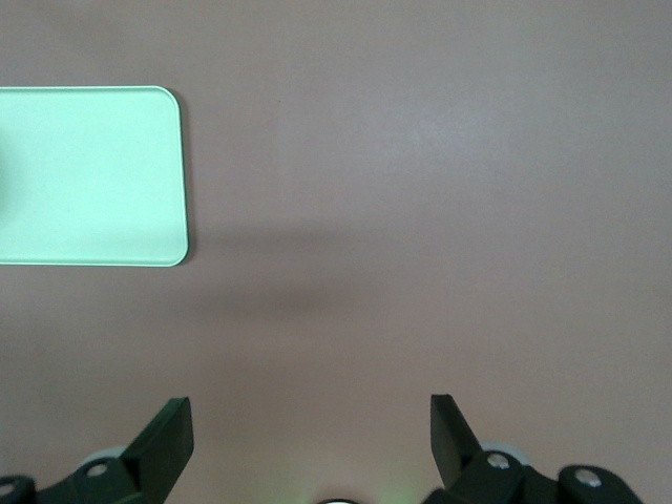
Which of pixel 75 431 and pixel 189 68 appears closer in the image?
pixel 189 68

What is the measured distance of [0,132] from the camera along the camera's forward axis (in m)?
0.60

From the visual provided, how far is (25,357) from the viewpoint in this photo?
685mm

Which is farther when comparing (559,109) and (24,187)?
(24,187)

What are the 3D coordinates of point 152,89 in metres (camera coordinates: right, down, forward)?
(-0.268, -0.237, 0.582)

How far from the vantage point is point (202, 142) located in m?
0.60

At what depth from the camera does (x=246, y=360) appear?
66.1 cm

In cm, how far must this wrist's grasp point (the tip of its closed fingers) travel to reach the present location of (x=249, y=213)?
48.1

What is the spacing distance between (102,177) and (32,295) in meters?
0.24

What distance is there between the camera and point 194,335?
2.159ft

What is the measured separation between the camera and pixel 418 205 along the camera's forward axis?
59.5 centimetres

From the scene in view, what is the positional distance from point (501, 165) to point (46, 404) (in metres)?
0.85

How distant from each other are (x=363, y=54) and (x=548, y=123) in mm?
274

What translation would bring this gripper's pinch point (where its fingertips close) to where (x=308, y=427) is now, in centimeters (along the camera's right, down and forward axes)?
(-4.0, 23.2, 51.5)

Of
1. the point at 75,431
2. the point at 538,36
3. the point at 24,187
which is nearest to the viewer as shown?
the point at 538,36

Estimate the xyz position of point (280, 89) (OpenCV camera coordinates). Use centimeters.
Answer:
(-8.2, -23.3, 57.5)

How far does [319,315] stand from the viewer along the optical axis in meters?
0.64

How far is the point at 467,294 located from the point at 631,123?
32.5 cm

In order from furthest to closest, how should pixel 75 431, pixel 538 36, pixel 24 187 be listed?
1. pixel 75 431
2. pixel 24 187
3. pixel 538 36

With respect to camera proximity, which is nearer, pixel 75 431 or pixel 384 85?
pixel 384 85

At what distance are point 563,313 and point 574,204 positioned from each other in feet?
0.54

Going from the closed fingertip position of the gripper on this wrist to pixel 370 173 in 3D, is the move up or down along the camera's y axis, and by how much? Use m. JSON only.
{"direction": "up", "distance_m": 0.176}

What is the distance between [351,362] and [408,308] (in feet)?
0.42

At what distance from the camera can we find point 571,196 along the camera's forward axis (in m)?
0.58

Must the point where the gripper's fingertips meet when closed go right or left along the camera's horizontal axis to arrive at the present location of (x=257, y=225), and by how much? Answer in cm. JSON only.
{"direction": "left", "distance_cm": 11.1}

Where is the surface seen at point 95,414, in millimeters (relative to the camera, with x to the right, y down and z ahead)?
(-423, 279, 699)

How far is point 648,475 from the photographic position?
657 millimetres
